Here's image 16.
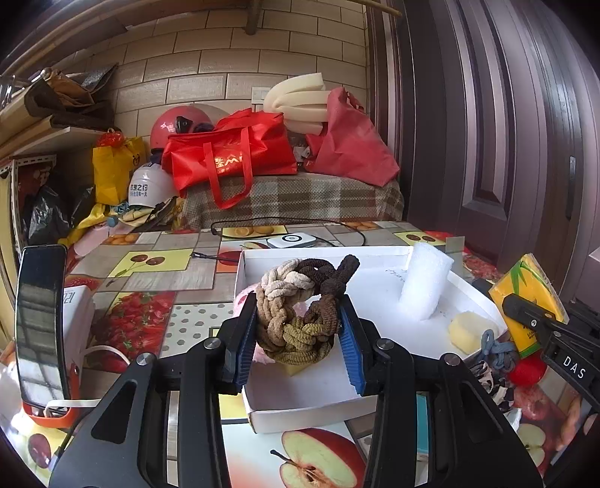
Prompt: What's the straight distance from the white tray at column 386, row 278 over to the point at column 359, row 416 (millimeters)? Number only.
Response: 248

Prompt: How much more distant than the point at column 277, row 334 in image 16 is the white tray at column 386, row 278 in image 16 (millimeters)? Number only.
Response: 258

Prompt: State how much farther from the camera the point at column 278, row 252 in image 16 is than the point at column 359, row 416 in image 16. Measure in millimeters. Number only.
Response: 201

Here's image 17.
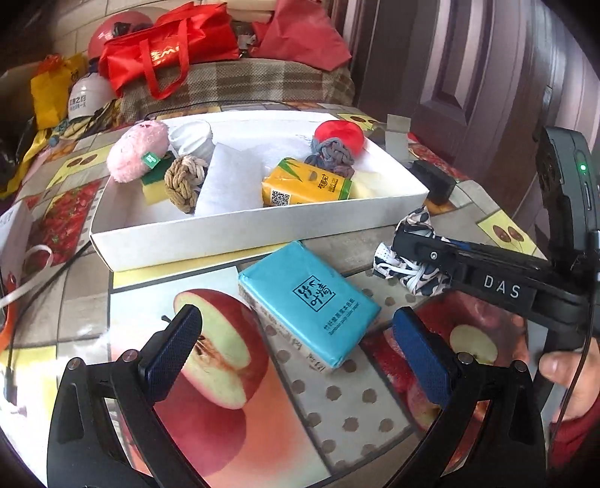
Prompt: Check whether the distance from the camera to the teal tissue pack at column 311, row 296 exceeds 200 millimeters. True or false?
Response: false

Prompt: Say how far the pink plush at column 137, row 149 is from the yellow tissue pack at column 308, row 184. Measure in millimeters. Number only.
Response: 155

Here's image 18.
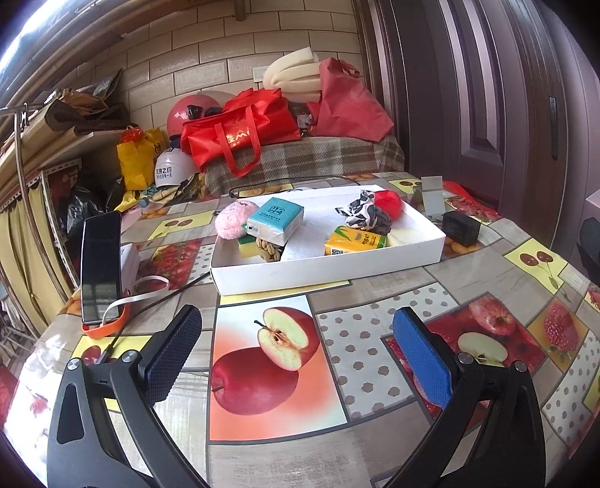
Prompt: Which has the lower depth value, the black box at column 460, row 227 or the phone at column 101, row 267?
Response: phone

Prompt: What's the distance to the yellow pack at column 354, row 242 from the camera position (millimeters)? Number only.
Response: 289

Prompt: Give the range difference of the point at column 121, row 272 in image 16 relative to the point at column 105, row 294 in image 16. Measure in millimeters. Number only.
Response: 66

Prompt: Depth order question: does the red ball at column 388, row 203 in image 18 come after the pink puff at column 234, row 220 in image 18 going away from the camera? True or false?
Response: true

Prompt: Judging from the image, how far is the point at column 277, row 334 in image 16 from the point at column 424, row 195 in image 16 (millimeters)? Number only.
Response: 871

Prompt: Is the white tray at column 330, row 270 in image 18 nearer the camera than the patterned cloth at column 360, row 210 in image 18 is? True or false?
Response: true

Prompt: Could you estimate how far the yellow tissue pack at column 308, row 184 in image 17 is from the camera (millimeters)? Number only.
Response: 197

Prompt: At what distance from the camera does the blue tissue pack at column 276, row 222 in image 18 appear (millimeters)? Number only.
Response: 276

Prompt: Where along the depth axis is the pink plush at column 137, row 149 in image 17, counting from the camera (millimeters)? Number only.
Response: 150

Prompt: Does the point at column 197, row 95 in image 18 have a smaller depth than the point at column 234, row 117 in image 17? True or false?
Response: false

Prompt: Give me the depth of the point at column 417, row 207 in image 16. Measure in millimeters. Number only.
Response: 788

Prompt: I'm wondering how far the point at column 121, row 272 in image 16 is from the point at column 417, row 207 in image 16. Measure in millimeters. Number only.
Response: 923

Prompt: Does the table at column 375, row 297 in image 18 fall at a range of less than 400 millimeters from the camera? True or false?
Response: true

